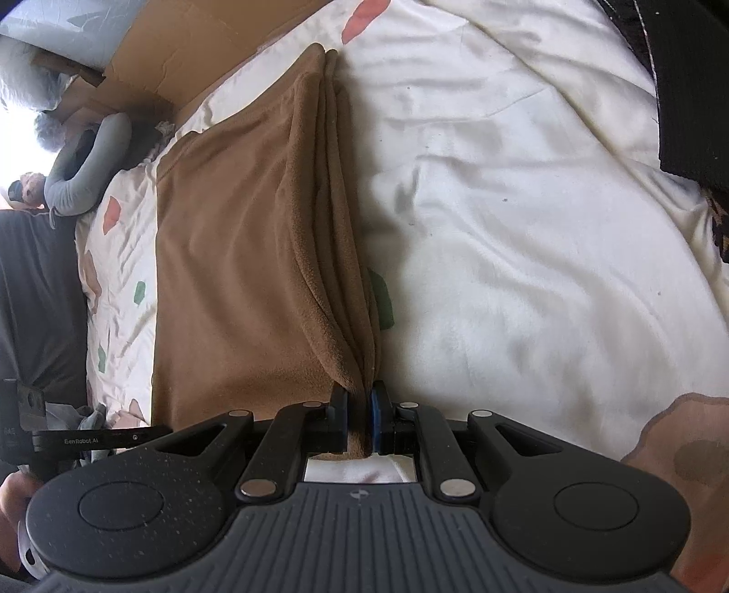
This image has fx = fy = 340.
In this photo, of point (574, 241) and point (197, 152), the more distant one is point (197, 152).
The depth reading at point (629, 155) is 107 mm.
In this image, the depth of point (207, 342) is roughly 221 mm.
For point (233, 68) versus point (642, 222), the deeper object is point (233, 68).
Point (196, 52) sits 410 mm from the camera.
